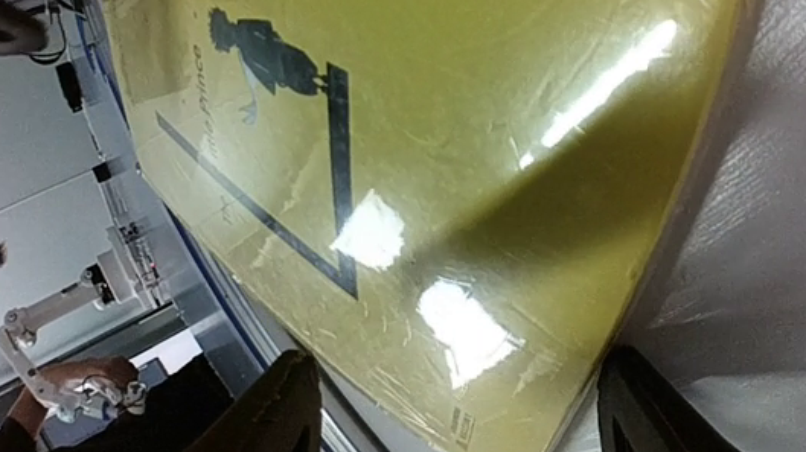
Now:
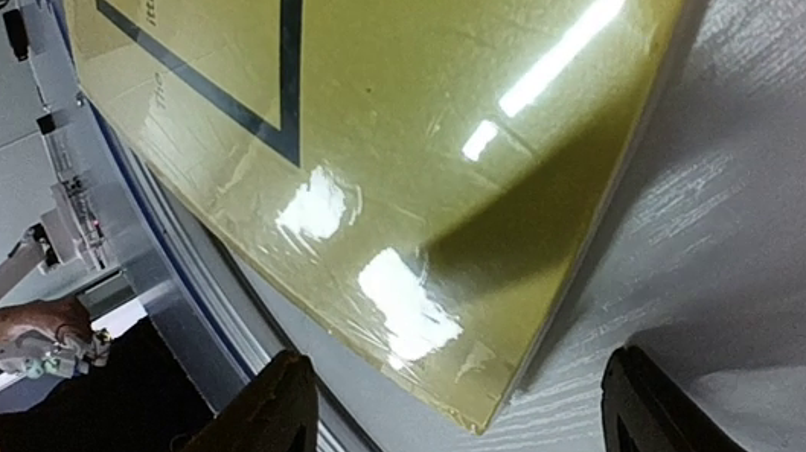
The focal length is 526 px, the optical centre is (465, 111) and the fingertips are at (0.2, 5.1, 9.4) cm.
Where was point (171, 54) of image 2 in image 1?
[234, 185]
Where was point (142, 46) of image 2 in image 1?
[206, 170]
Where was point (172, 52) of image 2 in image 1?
[235, 184]
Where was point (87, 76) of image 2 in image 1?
[152, 167]
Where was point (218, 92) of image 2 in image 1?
[281, 227]
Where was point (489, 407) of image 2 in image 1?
out of view
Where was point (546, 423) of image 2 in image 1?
out of view
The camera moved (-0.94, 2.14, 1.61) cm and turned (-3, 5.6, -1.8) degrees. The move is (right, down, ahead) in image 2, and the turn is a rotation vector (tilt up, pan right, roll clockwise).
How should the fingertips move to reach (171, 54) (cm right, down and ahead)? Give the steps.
Same point in image 1: (234, 185)
Lens distortion: too large to triangulate
Depth: about 12.7 cm
Right of the camera: about -8.0 cm
Down from the camera: about -1.6 cm
Offset = (right, down, depth) - fingertips = (-8.0, -1.6, 12.7) - (0.2, 5.1, 9.4) = (-8.2, -6.7, 3.3) cm
Would the fingertips close on that exact spot? no
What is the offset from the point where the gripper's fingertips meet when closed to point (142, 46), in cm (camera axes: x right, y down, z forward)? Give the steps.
Same point in image 1: (206, 170)
Lens distortion: too large to triangulate
Depth: about 13.8 cm
Right of the camera: about -9.8 cm
Down from the camera: about -2.0 cm
Offset = (right, down, depth) - fingertips = (-9.8, -2.0, 13.8) - (0.2, 5.1, 9.4) = (-10.0, -7.1, 4.4) cm
Would the fingertips close on that exact spot? no
